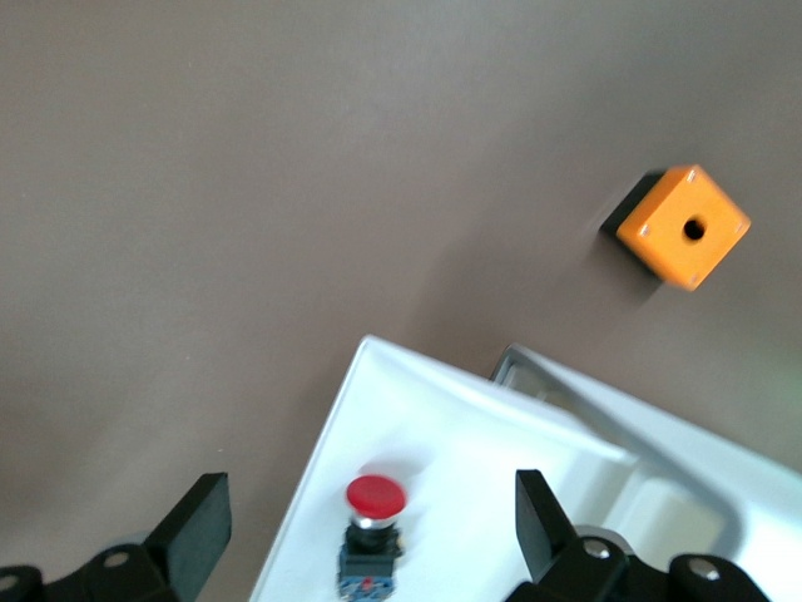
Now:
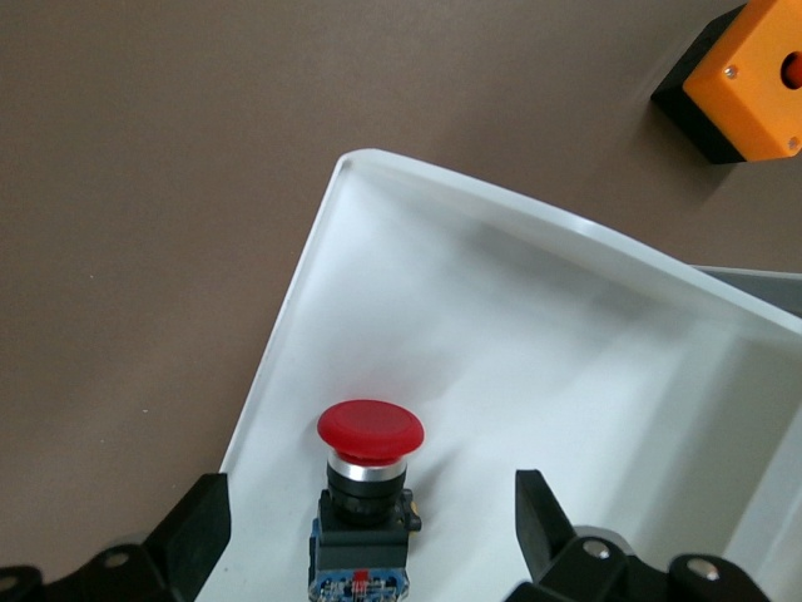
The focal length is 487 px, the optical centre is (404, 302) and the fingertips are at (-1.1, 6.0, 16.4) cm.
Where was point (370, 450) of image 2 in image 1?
[375, 511]
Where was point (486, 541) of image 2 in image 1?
[444, 559]
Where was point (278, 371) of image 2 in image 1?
[323, 456]
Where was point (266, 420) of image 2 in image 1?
[315, 485]
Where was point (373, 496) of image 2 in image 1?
[376, 536]
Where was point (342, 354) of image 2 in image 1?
[361, 448]
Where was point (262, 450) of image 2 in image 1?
[311, 503]
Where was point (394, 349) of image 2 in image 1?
[392, 446]
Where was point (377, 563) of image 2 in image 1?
[378, 574]
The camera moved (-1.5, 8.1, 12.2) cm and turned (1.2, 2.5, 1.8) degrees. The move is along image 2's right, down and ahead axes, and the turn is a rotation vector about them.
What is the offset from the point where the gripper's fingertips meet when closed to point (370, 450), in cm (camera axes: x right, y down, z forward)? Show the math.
In image 1: (375, 511)
Lens distortion: small
Without the rotation = (375, 511) rotated by (-1.2, -2.5, -1.8) degrees = (360, 525)
Parallax in y = 525 − 450 = 75 px
Pixels from centre = 525 − 302 = 223 px
Depth = (focal length × move down − pixels from centre × move ahead) ÷ parallax = (487 × 8.1 − 223 × 12.2) ÷ 75 = (3944.7 − 2720.6) ÷ 75 = 1224.1 ÷ 75 = 16.3 cm
Right of the camera = (x − centre x) × depth ÷ focal length = (370 − 404) × 16.3 ÷ 487 = -1.1 cm
Down from the camera = (y − centre y) × depth ÷ focal length = (450 − 302) × 16.3 ÷ 487 = 5.0 cm
From the fingertips = (right, down, depth) − fingertips = (-1.1, 5.0, 16.3) − (-1.1, 6.0, 16.4) = (0.0, -1.0, -0.1) cm
Between the fingers? maybe
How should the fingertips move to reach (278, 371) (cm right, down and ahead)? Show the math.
In image 1: (323, 456)
Lens distortion: small
Without the rotation = (323, 456) rotated by (-1.2, -2.5, -1.8) degrees = (305, 471)
Parallax in y = 471 − 371 = 100 px
Pixels from centre = 471 − 302 = 169 px
Depth = (focal length × move down − pixels from centre × move ahead) ÷ parallax = (487 × 8.1 − 169 × 12.2) ÷ 100 = (3944.7 − 2061.8) ÷ 100 = 1882.9 ÷ 100 = 18.8 cm
Right of the camera = (x − centre x) × depth ÷ focal length = (278 − 404) × 18.8 ÷ 487 = -4.9 cm
Down from the camera = (y − centre y) × depth ÷ focal length = (371 − 302) × 18.8 ÷ 487 = 2.7 cm
From the fingertips = (right, down, depth) − fingertips = (-4.9, 2.7, 18.8) − (-1.1, 6.0, 16.4) = (-3.8, -3.3, 2.4) cm
Between the fingers? no
